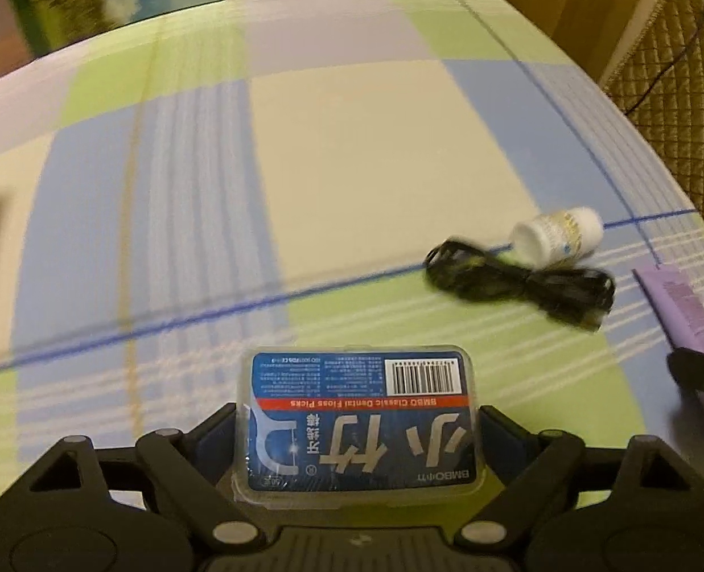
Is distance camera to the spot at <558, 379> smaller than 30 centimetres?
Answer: yes
